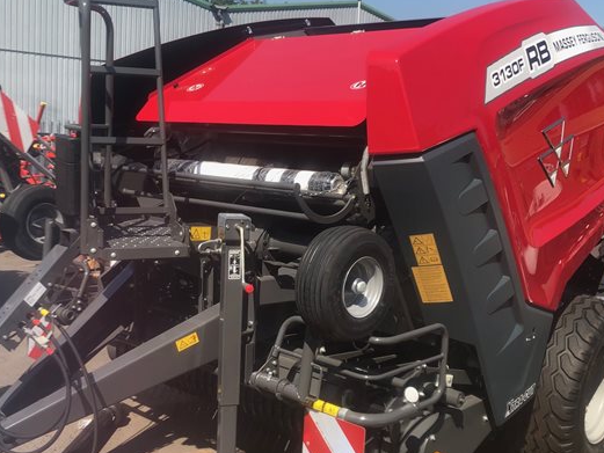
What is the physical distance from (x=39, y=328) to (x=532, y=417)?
91.2 inches

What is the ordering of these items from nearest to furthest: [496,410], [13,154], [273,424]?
1. [496,410]
2. [273,424]
3. [13,154]

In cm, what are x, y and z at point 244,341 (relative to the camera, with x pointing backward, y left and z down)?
(-327, 25, 49)

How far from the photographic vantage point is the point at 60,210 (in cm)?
326

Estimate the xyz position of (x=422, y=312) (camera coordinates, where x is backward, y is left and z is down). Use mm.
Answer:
(-3263, -500, 358)

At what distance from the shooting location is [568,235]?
3743 millimetres

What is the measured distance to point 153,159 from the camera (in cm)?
408

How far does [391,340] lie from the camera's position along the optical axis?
3099 millimetres

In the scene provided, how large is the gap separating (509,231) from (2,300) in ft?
18.5

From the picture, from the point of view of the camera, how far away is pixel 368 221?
127 inches

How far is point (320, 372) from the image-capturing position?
10.5 feet

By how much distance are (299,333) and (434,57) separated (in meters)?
1.41

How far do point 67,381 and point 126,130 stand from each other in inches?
67.6

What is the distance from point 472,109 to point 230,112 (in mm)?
1176

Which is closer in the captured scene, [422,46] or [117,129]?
[422,46]

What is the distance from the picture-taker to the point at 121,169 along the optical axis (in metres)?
3.95

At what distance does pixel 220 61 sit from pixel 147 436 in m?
2.14

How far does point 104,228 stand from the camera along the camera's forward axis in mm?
3431

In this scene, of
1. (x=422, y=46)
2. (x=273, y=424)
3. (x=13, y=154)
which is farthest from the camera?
(x=13, y=154)

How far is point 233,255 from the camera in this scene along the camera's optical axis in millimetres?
3114

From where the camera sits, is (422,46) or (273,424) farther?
(273,424)

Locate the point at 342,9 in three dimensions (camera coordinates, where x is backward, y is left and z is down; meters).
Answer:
(-18.26, -0.92, -4.97)

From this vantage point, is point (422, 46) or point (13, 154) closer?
point (422, 46)
